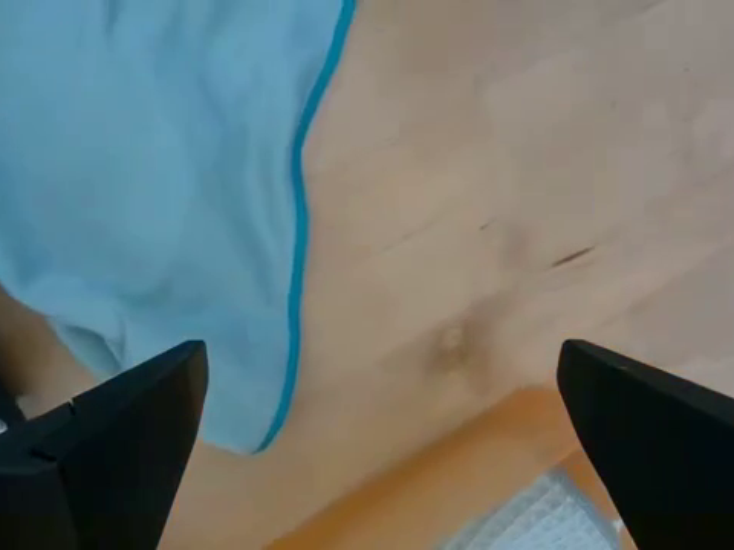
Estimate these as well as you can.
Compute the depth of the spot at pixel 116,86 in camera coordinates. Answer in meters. In camera coordinates, the spot at pixel 116,86 has a depth of 0.187 meters.
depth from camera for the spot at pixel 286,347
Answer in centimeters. The distance between the lens and the spot at pixel 286,347 is 22.3 centimeters.
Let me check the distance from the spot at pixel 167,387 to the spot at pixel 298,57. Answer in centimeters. In the real scene, the spot at pixel 167,387 and the spot at pixel 298,57 are separated by 17.9 centimeters, point to point.
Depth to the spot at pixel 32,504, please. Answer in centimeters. The camera is separated from the spot at pixel 32,504 by 5.4 centimeters.
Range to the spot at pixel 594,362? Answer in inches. From the lens, the spot at pixel 594,362 is about 3.7 inches away.
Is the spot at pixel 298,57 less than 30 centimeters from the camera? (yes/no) Yes.
